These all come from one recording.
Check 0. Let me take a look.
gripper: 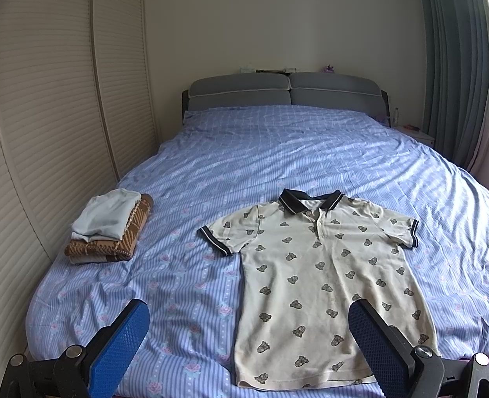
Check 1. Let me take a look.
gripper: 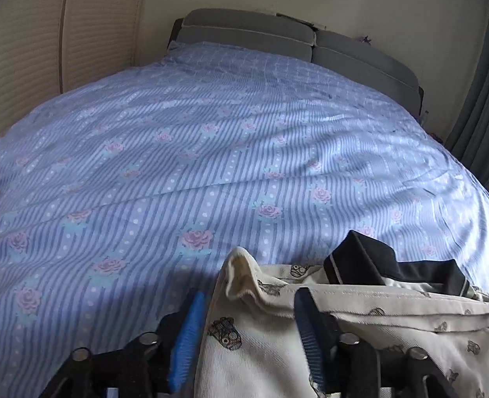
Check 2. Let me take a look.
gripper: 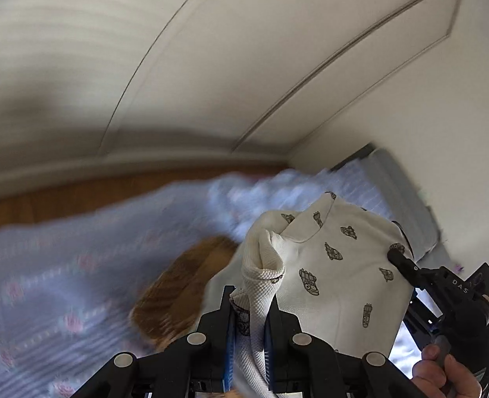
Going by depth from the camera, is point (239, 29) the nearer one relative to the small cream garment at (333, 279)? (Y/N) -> N
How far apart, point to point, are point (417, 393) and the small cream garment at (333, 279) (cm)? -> around 12.9 cm
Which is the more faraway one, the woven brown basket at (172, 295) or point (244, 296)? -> the woven brown basket at (172, 295)
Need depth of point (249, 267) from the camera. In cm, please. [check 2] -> around 9.9 cm
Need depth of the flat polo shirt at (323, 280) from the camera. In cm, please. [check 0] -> around 42.2 cm
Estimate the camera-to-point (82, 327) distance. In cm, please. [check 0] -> around 34.7 cm
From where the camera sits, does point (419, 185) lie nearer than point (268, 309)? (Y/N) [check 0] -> N
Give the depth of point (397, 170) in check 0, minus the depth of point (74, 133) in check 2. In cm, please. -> 22.6 cm
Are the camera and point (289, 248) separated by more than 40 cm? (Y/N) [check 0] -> Y
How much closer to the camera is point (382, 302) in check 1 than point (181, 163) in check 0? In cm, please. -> 88.1 cm
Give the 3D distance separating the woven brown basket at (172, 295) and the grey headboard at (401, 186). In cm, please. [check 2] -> around 185.4 cm
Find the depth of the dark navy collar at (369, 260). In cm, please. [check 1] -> around 15.4 cm
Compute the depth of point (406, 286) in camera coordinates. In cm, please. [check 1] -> around 16.8 cm
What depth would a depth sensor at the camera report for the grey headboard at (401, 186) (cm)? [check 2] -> around 155.6 cm
